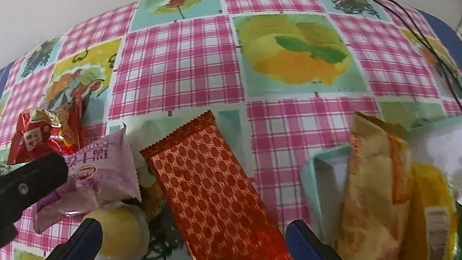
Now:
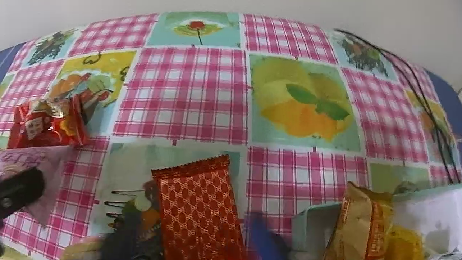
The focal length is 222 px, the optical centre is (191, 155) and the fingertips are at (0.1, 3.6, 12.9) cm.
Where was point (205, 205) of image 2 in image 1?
[203, 165]
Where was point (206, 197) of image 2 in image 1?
[201, 157]
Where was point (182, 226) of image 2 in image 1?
[187, 194]
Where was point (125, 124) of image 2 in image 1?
[120, 107]
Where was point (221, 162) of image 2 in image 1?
[205, 120]
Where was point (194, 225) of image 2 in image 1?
[199, 189]
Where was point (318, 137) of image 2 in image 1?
[318, 82]
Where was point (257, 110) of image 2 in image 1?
[249, 66]
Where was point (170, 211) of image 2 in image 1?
[170, 183]
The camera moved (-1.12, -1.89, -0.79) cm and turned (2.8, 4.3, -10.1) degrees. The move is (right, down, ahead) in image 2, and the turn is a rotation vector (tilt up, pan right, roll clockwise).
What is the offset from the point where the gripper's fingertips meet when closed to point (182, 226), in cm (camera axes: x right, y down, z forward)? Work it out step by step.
Same point in image 1: (187, 194)
Lens distortion: too large to triangulate
Depth by eye ≈ 14.9 cm
Right of the camera ≈ -0.7 cm
Down from the camera ≈ 4.9 cm
Offset = (right, down, depth) − fingertips = (-0.7, 4.9, 14.9) − (0.1, 3.6, 12.9) = (-0.8, 1.3, 2.0) cm
If I closed now, would that point be between the fingertips? no
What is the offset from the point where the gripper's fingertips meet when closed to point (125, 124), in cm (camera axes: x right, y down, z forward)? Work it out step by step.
Same point in image 1: (120, 107)
Lens distortion: too large to triangulate
Depth by eye ≈ 19.9 cm
Right of the camera ≈ -6.2 cm
Down from the camera ≈ -2.8 cm
Offset = (right, down, depth) − fingertips = (-6.2, -2.8, 19.9) − (0.1, 3.6, 12.9) = (-6.3, -6.4, 7.0) cm
If I closed now, would that point be between the fingertips? no
